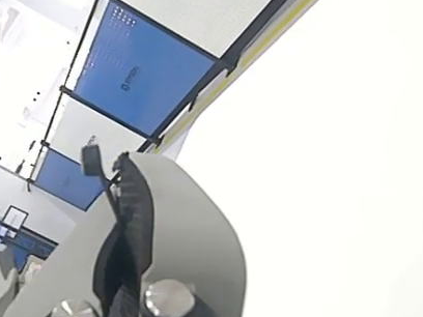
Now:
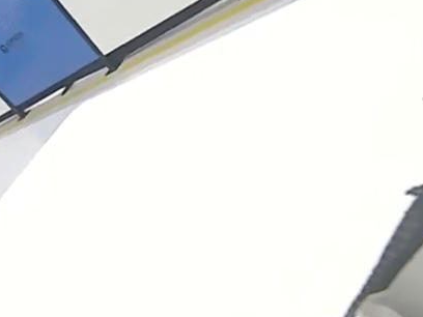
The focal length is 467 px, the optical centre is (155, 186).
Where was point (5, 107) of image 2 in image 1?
[141, 139]
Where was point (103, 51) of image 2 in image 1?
[217, 54]
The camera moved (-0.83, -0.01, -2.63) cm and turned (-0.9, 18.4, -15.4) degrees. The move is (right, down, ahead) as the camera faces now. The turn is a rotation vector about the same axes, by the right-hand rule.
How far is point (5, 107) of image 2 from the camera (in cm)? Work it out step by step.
In image 1: (141, 139)
Lens distortion: small
Corrected for the turn = (141, 139) rotated by (0.9, -18.4, 15.4) degrees = (1, 105)
Disparity in x = 1 - 5 = -4 px, too small to triangulate
Estimated depth ≈ 378.3 cm
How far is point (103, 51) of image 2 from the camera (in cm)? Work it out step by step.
In image 1: (217, 54)
Lens distortion: small
Corrected for the turn = (217, 54) rotated by (0.9, -18.4, 15.4) degrees = (102, 48)
Disparity in y = 48 - 51 = -3 px, too small to triangulate
Estimated depth ≈ 296.9 cm
